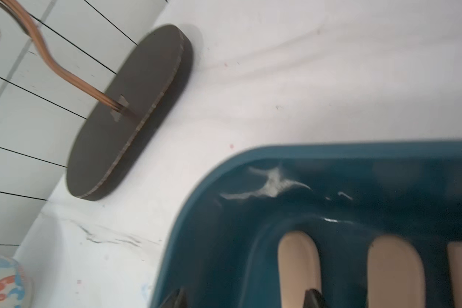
<question>Scanning the photo from its left edge to its right, does the centre come before or after the patterned cup at column 2, row 305?</question>
<answer>after</answer>
<question>Starting from the middle of the photo, should the arm slide right or left to avoid the patterned cup at column 2, row 305?</question>
<answer>right</answer>
